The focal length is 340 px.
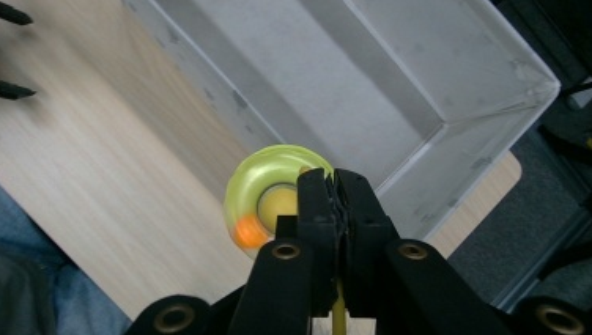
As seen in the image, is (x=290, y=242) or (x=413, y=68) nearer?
(x=290, y=242)

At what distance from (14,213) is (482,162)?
594 mm

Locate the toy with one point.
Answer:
[270, 203]

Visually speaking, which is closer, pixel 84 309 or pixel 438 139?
pixel 84 309

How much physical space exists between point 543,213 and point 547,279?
25.3 cm

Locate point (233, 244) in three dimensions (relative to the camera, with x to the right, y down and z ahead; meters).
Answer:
(-0.088, 0.110, 0.484)

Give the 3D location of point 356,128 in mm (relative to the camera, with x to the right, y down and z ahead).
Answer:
(92, -60, 524)

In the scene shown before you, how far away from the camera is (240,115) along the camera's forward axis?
33.6 cm

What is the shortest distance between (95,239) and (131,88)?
212mm

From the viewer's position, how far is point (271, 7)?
518 mm

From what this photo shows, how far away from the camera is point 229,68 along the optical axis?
499 mm

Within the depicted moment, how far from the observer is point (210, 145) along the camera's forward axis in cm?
49.0

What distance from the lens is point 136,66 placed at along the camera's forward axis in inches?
19.02

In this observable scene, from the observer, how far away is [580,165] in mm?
1339

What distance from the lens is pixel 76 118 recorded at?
18.31 inches

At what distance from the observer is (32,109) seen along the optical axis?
1.499ft

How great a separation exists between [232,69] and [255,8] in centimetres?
10.2

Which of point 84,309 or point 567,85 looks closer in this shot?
point 84,309
